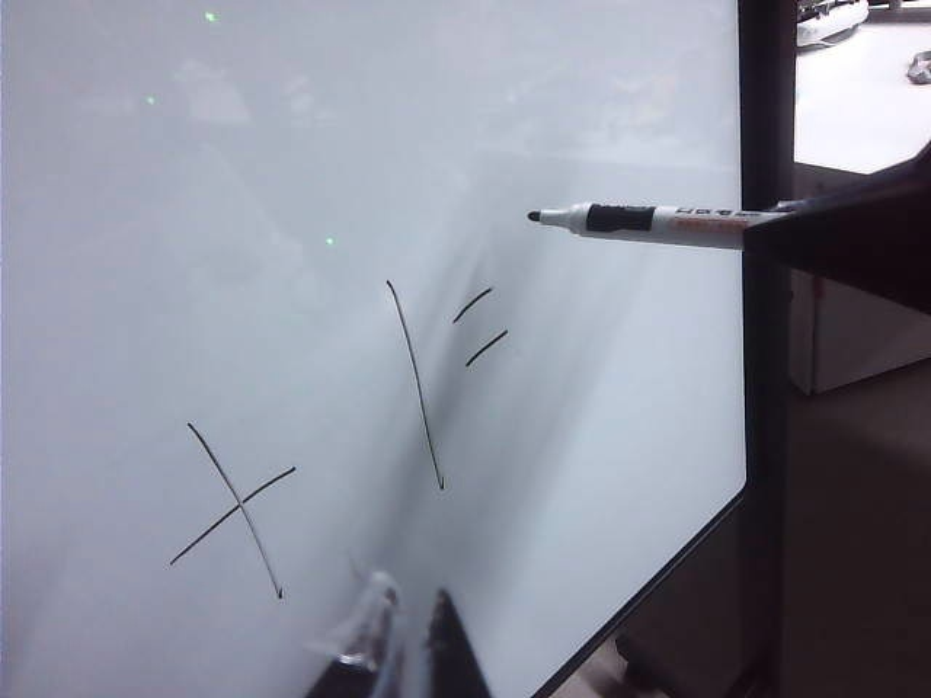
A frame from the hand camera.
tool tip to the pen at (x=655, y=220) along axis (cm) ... 19.9
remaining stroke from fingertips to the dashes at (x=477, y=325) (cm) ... 23.7
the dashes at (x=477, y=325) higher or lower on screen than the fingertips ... higher
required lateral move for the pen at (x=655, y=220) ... right
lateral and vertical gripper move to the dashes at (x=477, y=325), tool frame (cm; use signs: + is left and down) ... [-0.7, 7.2]
